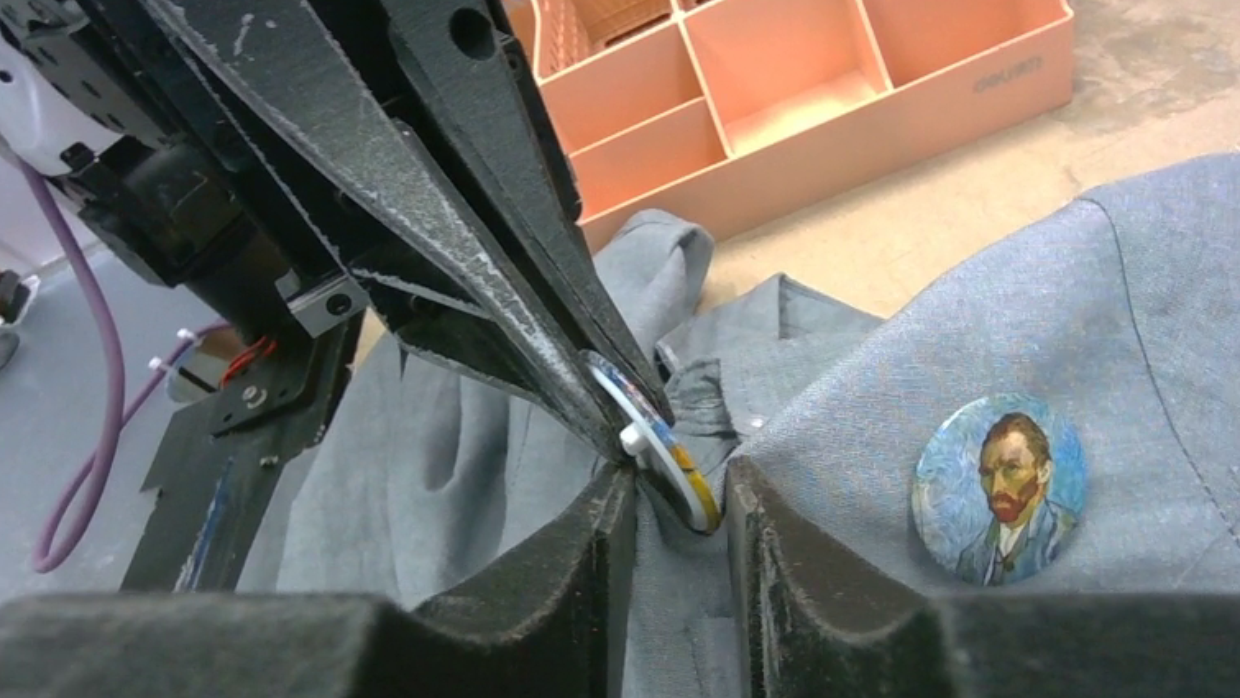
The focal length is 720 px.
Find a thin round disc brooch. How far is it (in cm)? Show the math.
Location: (1001, 465)
Edge pixels: (939, 428), (1061, 550)
Size in pixels = √((1061 - 939)² + (550 - 428)²) = 173 px
True size ≈ 4.8 cm
Depth = focal length × true size / size in pixels = 720 × 4.8 / 173 = 20.0 cm
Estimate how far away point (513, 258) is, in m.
0.134
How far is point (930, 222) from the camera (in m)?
0.325
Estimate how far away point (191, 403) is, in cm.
45.8
